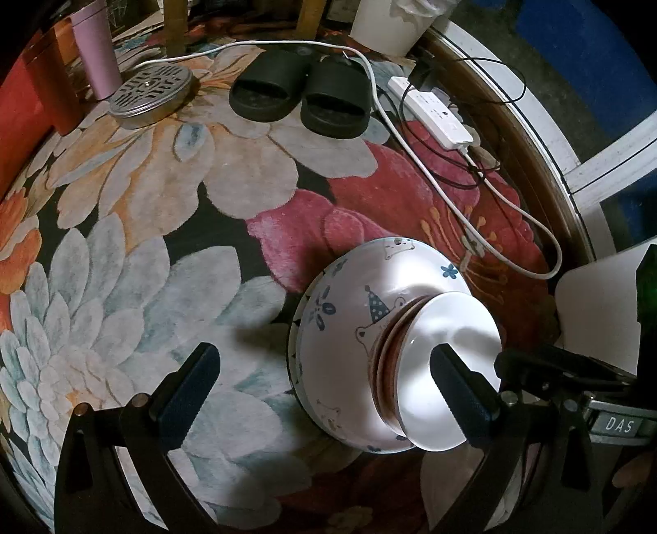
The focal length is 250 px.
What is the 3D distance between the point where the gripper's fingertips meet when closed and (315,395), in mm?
67

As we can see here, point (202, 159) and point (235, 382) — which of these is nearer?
point (235, 382)

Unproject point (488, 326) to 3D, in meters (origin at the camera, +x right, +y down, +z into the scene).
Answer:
(0.123, 0.041, 0.161)

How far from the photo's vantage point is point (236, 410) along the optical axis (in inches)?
7.69

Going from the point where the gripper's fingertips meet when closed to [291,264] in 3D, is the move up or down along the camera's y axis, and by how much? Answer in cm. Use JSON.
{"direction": "up", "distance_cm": 4.3}

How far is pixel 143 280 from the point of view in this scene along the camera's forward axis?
0.202 meters

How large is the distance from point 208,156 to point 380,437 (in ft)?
1.101

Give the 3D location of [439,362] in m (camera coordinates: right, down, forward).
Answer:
(0.049, 0.039, 0.097)

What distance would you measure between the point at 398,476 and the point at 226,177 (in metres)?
0.389

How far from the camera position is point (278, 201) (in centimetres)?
25.9

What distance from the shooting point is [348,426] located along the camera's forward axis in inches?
6.68

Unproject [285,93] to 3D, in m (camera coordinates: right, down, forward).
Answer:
(-0.056, -0.244, 0.275)

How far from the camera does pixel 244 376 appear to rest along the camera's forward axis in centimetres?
20.7

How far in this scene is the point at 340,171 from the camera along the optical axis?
290mm

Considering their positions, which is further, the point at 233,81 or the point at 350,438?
the point at 233,81

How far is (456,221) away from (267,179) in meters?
0.260

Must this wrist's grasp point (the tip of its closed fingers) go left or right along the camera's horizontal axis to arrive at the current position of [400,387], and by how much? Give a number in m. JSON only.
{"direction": "right", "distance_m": 0.045}

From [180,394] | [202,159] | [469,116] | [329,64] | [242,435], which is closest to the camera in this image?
[180,394]

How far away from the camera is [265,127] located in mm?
283

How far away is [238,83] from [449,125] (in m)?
0.349

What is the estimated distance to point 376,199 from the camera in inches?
11.49

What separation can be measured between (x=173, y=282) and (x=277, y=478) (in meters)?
0.217

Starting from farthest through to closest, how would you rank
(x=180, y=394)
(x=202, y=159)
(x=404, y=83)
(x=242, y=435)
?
1. (x=404, y=83)
2. (x=202, y=159)
3. (x=242, y=435)
4. (x=180, y=394)

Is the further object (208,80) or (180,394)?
(208,80)

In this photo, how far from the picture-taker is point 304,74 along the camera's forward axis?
0.910 ft

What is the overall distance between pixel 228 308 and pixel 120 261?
0.135 meters

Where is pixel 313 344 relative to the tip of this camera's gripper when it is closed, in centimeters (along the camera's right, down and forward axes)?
(-1.0, 1.9, 5.2)
